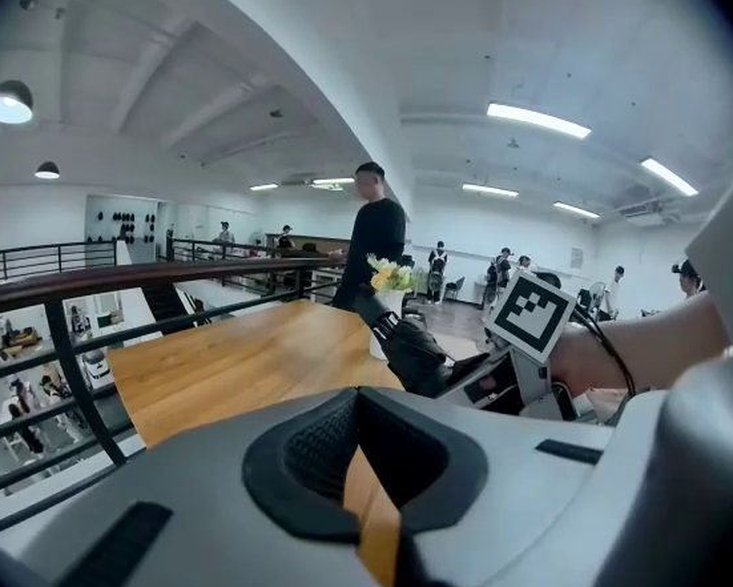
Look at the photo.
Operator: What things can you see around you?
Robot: I can see a wooden table, flowers in a white vase, a black railing, several people, ceiling lights and a black-and-white square marker.
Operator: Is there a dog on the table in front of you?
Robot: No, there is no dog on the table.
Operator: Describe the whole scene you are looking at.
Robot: You are on an upper level of a large white room with long ceiling lights, next to a dark railing that overlooks a lower floor. A wooden table is in front of you, and a black hand-like device with a square marker on it is near a white vase of yellow and white flowers. A person in black stands beyond the table, and more people are in the background.
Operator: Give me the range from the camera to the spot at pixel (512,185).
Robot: The range from the camera to the spot at pixel (512,185) is 13.7 ft.
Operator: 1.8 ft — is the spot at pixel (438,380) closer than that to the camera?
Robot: yes
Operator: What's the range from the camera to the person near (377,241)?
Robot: The person near (377,241) has a depth from the camera of 4.6 ft.
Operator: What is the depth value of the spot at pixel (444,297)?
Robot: The distance between the lens and the spot at pixel (444,297) is 19.7 ft.
